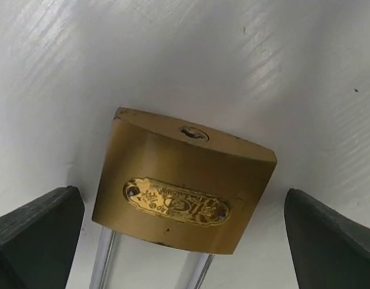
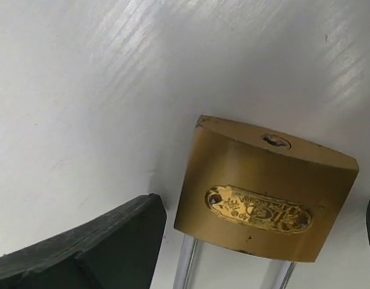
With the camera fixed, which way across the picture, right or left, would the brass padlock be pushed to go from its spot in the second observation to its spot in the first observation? left
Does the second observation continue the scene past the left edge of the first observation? yes
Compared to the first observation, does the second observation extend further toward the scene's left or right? left
